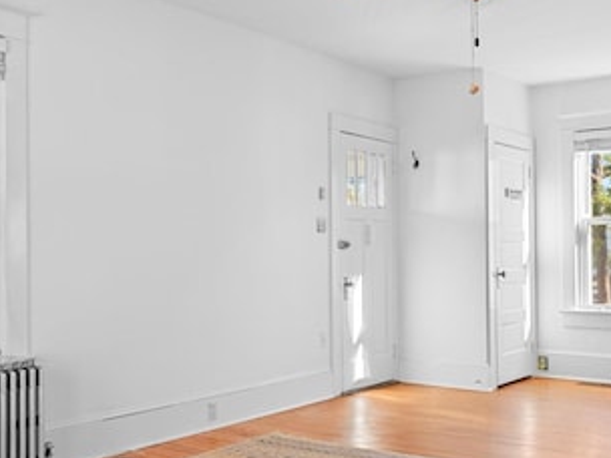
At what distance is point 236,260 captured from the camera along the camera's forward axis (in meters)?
5.68

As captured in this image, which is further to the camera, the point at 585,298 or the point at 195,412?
the point at 585,298

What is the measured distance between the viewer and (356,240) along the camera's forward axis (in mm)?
6977

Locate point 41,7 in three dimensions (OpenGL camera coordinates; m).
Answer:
(-1.43, 1.20, -4.37)

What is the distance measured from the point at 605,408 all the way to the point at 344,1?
3.60 m

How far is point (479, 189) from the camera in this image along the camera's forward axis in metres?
7.10

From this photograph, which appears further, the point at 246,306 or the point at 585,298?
the point at 585,298

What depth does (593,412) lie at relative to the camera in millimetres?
6107

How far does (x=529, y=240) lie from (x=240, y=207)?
132 inches

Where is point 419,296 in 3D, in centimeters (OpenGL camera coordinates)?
(101, -61, -741)

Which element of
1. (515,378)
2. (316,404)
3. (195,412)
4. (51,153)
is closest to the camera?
(51,153)

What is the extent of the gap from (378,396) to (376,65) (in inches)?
109

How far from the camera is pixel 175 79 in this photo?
5221mm

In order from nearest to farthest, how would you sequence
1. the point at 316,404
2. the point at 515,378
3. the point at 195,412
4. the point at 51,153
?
the point at 51,153
the point at 195,412
the point at 316,404
the point at 515,378

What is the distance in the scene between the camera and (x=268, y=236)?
599 cm

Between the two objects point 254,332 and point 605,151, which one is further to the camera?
point 605,151

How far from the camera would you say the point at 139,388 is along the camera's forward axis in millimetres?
4874

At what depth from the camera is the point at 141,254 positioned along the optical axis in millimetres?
4918

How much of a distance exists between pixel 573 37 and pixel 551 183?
202 centimetres

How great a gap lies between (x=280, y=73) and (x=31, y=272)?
8.77ft

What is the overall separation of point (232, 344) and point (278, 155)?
1.46 m

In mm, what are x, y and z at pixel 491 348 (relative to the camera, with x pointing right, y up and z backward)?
(1578, -1023, -7058)

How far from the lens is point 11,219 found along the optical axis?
418cm
